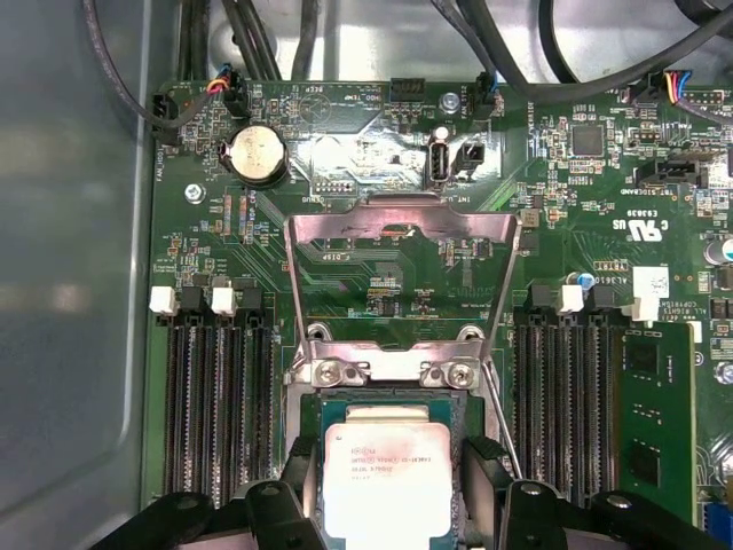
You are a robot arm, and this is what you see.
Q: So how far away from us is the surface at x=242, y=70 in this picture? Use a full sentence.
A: Along the camera's viewing axis, the surface at x=242, y=70 is 18.7cm out.
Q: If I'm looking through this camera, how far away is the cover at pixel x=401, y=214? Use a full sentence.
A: The cover at pixel x=401, y=214 lies at roughly 16.5cm from the camera.
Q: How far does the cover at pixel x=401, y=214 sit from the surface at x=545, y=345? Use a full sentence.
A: Taking depth into account, the surface at x=545, y=345 and the cover at pixel x=401, y=214 are 7.0cm apart.
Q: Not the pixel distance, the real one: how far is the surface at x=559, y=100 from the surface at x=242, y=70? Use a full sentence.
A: The Euclidean distance from the surface at x=559, y=100 to the surface at x=242, y=70 measures 12.5cm.
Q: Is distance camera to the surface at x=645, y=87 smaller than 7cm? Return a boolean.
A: false
